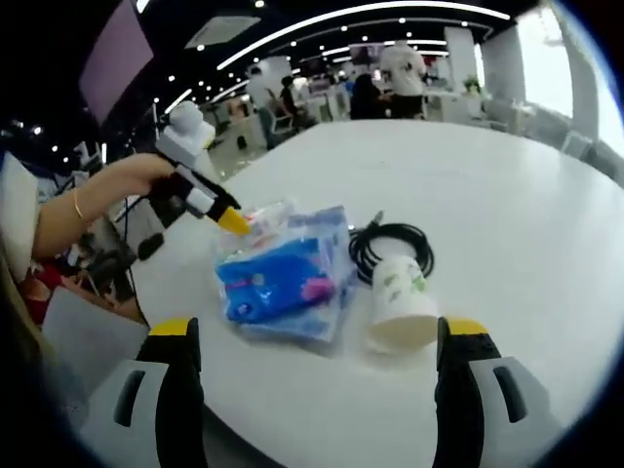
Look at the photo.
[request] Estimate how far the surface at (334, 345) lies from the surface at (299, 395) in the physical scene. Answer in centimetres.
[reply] 6 cm
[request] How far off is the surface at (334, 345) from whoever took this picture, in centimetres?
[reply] 19 cm
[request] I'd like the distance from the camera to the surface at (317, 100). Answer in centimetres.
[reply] 311 cm
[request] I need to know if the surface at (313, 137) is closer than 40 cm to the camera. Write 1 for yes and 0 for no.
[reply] 0
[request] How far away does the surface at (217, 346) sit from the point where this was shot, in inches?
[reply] 8 in
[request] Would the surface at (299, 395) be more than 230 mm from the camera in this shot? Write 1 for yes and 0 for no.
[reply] 0
